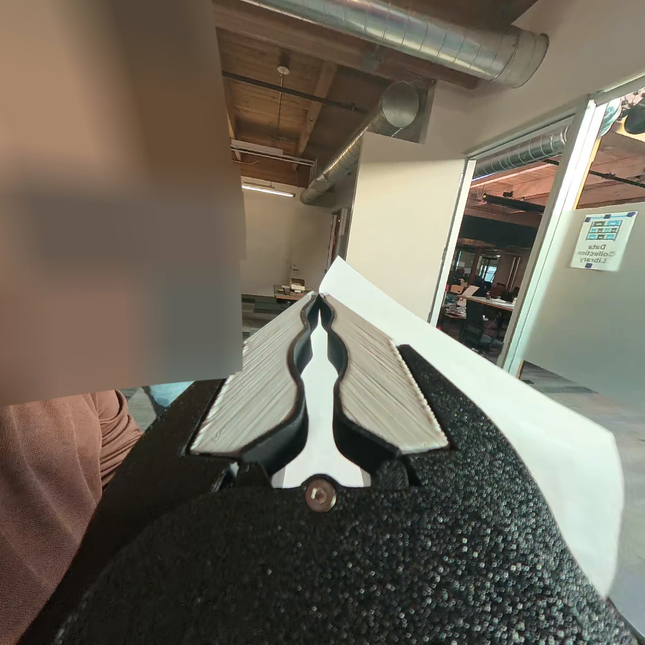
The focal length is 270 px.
how far away is the spot at <397, 361> from the camera in this shot
Report lengths in feet.

0.3 ft

How far from the camera would you say the spot at <276, 95> is? Report lengths in feet.

12.4 ft

How far is the spot at <306, 108> from me, looking through this camera? Report lengths in feet.

13.2 ft

Work out how far the spot at <434, 349> is from the spot at <306, 108>. Report lengths in feet.

16.5 ft

What's the depth of the spot at <387, 95> in this frame? Report lengths in feet.

6.9 ft

From the camera's point of view, is the spot at <280, 11> more than 3 ft away? (yes/no)

yes

Estimate the real-world distance between the spot at <387, 95> and the spot at <276, 95>. Report lengths in feet.

8.0 ft

What's the camera's distance to the spot at <603, 61>? Report lengths in feet.

4.6 ft

